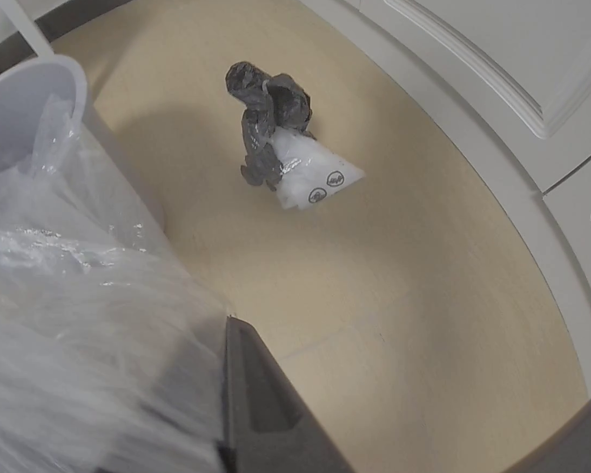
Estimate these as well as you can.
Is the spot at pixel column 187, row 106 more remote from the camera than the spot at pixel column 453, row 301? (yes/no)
Yes.
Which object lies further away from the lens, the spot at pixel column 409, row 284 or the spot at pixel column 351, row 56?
The spot at pixel column 351, row 56.
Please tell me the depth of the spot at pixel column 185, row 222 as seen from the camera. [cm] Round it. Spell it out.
Thirty-seven centimetres.
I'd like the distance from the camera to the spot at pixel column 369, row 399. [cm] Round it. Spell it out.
Thirty-two centimetres.
